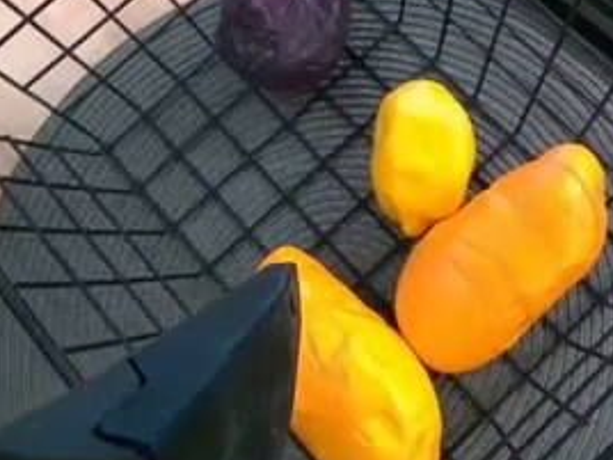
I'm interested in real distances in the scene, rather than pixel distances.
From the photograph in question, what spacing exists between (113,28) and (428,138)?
201 millimetres

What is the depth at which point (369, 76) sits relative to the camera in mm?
383

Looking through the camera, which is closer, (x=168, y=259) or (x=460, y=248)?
(x=460, y=248)

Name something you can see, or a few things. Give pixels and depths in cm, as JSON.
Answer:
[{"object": "small lemon", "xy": [422, 152], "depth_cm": 31.7}, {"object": "purple plum", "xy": [280, 24], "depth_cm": 34.1}]

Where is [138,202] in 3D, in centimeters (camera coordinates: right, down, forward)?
(-8.4, -1.5, 39.5)

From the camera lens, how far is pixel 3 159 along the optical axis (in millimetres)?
416

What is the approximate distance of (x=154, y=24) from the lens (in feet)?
1.35

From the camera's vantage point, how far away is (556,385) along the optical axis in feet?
1.08

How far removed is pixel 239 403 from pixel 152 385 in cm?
1.4

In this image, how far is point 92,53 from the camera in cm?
41.7

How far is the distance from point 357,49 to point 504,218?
0.14 metres

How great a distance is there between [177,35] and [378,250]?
16.3cm

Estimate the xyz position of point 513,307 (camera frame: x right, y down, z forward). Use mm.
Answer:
(87, 33, 305)

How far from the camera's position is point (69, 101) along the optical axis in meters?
0.41

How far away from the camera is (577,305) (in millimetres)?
341

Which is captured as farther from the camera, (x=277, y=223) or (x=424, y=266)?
(x=277, y=223)

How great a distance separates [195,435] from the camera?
7.3cm

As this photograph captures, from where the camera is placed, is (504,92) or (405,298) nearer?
(405,298)
